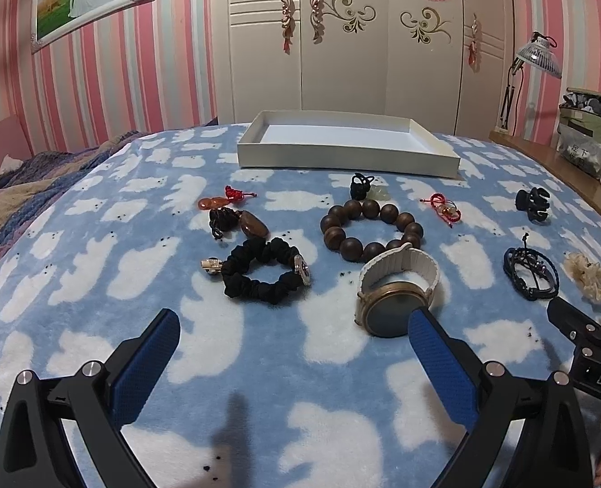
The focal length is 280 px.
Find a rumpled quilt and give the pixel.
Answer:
(0, 217)

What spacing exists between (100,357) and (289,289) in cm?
14.3

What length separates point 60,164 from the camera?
117.4cm

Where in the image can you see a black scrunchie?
[263, 275]

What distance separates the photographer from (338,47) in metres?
0.991

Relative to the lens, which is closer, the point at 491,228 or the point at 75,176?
the point at 491,228

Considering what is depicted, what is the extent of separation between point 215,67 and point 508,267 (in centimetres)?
128.8

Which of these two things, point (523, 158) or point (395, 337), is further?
point (523, 158)

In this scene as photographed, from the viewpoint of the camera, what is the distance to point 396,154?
0.352 meters

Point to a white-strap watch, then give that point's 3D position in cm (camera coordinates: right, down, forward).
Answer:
(396, 291), at (5.6, 2.8, 15.5)

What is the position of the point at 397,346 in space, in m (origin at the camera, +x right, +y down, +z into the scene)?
(0.062, 0.066, 0.161)

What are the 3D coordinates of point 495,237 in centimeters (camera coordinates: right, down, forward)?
(21.6, -0.5, 25.3)

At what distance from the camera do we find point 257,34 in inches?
37.06

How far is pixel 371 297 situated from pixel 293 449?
0.097 m

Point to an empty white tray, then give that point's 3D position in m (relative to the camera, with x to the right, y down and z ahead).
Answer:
(349, 165), at (0.067, -0.108, 0.368)

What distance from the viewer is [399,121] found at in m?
0.537

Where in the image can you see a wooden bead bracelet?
(371,228)

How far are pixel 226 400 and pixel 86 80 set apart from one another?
2407 millimetres

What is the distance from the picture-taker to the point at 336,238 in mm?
232

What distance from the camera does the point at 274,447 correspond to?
0.110 meters

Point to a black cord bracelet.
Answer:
(531, 273)

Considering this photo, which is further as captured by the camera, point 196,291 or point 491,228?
point 491,228

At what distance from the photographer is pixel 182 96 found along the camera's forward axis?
1585mm
